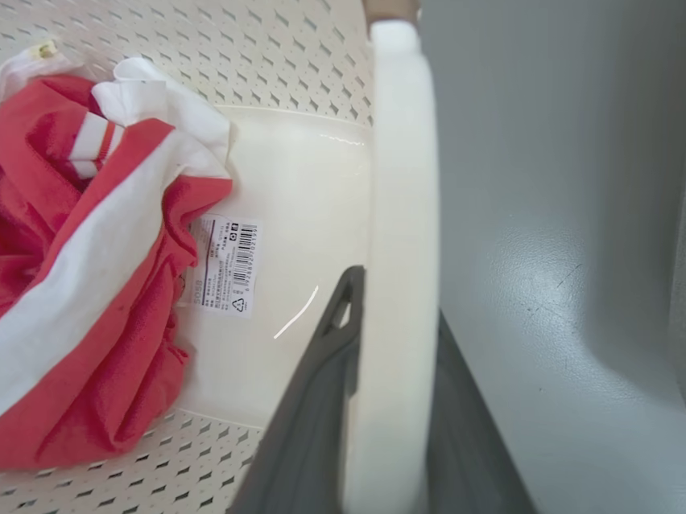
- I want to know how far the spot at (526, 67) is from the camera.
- 8.6 inches, roughly.
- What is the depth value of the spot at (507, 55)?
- About 8.7 inches from the camera.
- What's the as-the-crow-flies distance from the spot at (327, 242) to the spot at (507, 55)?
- roughly 6.1 inches
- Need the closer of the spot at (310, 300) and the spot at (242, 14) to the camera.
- It looks like the spot at (242, 14) is nearer.
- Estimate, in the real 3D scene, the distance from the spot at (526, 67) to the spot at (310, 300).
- About 7.4 inches apart.
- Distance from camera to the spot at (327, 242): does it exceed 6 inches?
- Yes.
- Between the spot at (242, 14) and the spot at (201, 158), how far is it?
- Estimated: 2.9 inches.
